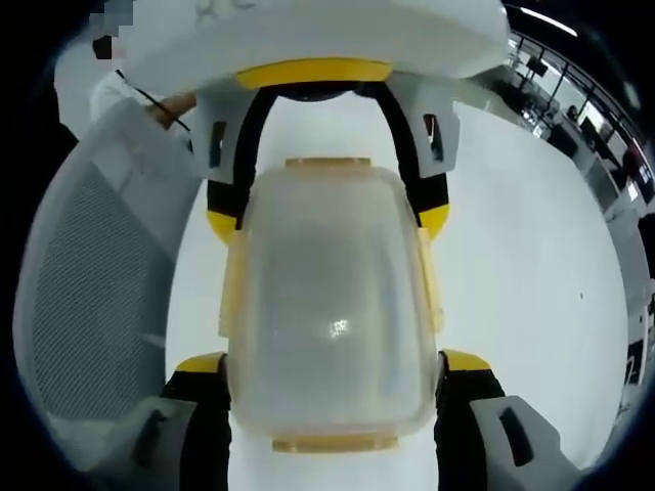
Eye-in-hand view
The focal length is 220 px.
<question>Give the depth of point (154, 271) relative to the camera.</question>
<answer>17.5 cm</answer>
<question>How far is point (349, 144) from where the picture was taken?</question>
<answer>26.2 cm</answer>
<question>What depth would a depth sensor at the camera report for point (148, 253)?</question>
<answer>17.3 cm</answer>
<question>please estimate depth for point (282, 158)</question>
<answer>24.9 cm</answer>
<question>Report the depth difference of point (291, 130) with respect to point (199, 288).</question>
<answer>9.8 cm</answer>
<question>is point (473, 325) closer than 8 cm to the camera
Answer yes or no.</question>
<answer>no</answer>
